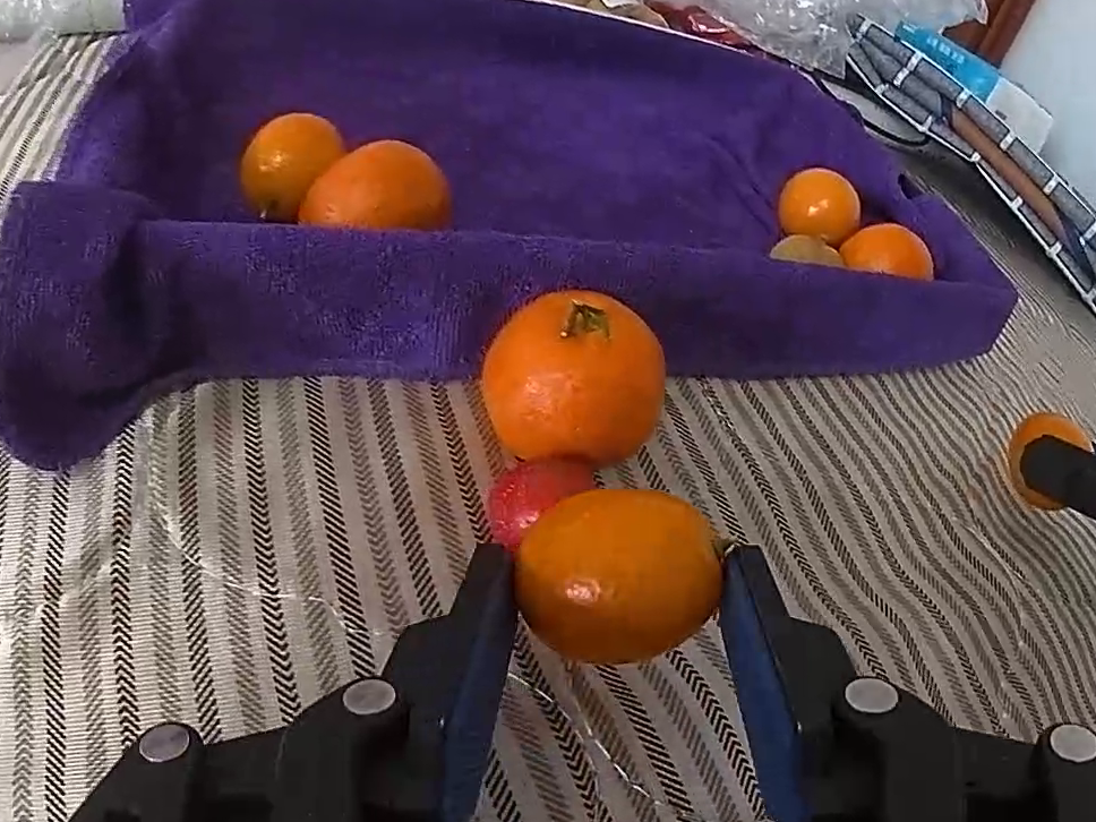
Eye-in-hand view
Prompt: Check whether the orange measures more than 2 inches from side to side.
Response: No.

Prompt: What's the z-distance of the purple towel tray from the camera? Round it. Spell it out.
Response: Six inches.

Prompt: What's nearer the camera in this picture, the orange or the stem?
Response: The orange.

